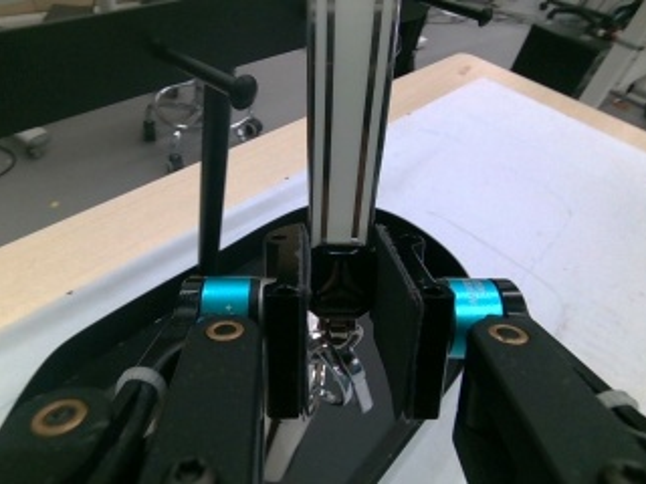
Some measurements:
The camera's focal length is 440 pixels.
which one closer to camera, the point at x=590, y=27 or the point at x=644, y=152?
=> the point at x=644, y=152
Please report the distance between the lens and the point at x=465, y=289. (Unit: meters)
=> 0.076m
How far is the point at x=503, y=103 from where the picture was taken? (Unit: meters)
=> 0.578m
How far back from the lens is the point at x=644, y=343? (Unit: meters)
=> 0.330m
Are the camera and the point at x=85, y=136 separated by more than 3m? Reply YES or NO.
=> NO
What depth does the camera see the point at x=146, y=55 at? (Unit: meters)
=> 0.125m
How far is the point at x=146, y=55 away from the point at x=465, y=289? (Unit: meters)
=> 0.110m
